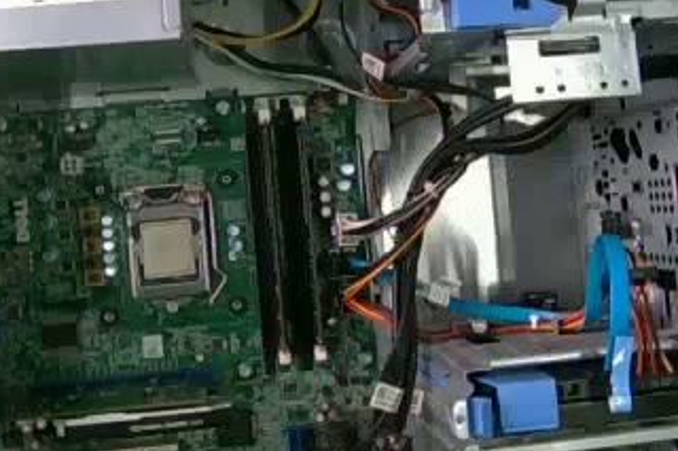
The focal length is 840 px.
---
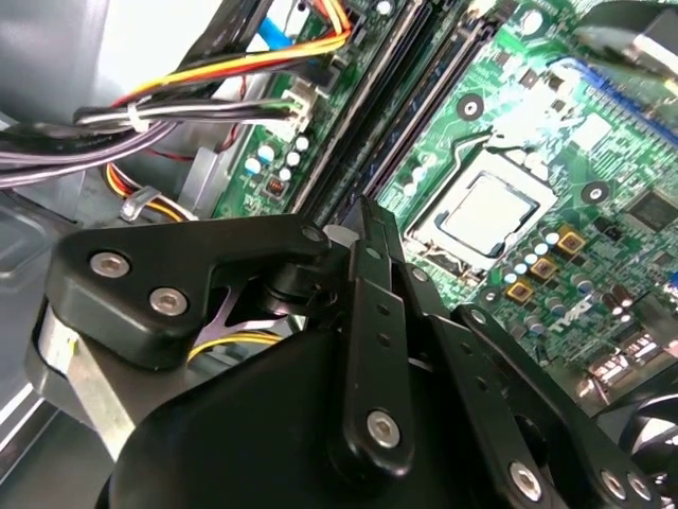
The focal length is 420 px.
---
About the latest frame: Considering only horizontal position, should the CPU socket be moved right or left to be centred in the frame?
left
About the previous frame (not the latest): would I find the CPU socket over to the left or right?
left
